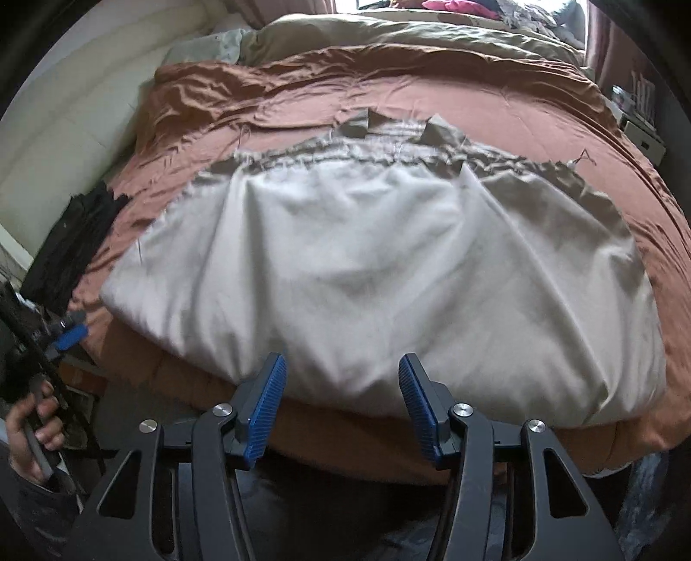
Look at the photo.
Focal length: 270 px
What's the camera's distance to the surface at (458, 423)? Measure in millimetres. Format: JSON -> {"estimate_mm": 73}
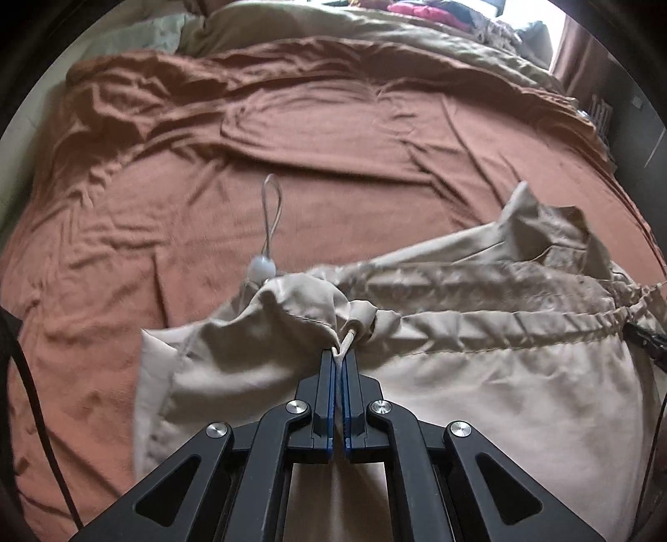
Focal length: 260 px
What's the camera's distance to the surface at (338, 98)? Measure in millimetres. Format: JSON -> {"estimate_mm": 318}
